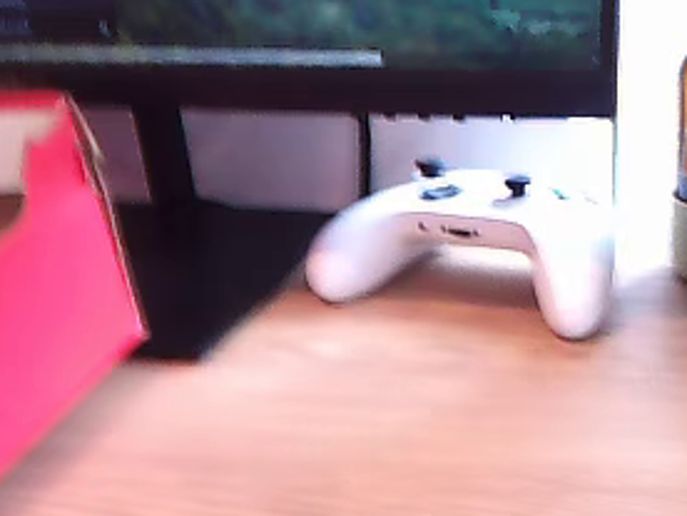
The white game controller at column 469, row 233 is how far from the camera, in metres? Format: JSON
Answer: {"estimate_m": 0.538}
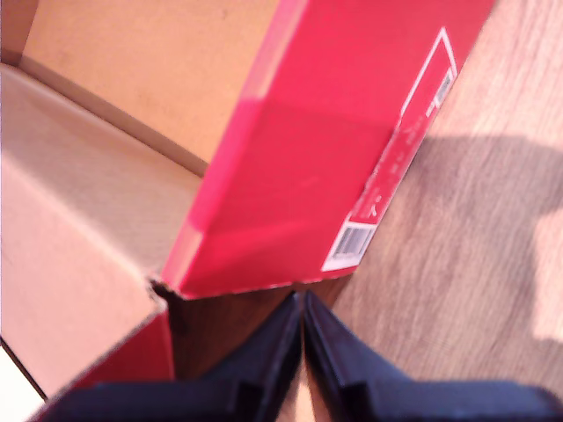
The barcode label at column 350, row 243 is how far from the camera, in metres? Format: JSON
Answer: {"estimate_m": 0.147}
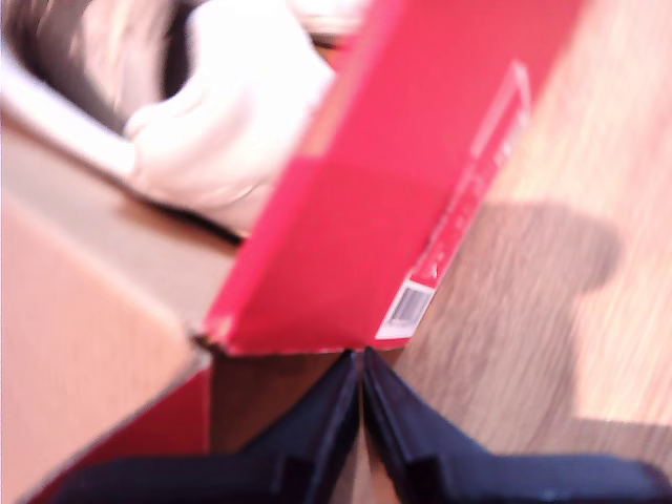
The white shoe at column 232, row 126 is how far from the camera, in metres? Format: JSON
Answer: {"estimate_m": 0.119}
